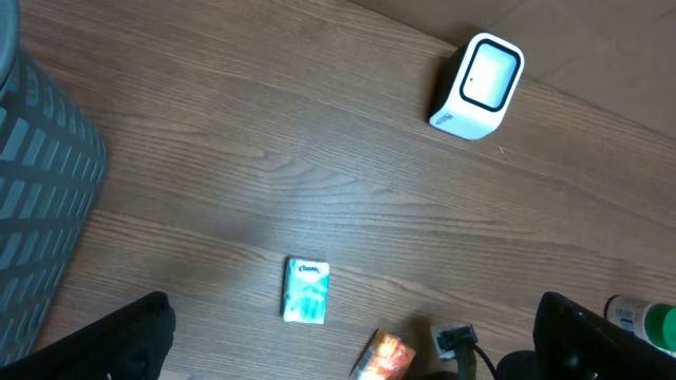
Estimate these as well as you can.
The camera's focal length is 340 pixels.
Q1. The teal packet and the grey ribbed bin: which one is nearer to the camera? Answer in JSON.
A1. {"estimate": "grey ribbed bin"}

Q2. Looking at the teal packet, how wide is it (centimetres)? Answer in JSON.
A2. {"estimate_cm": 5.3}

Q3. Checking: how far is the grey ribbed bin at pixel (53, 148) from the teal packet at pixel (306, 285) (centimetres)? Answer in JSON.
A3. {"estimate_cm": 28.1}

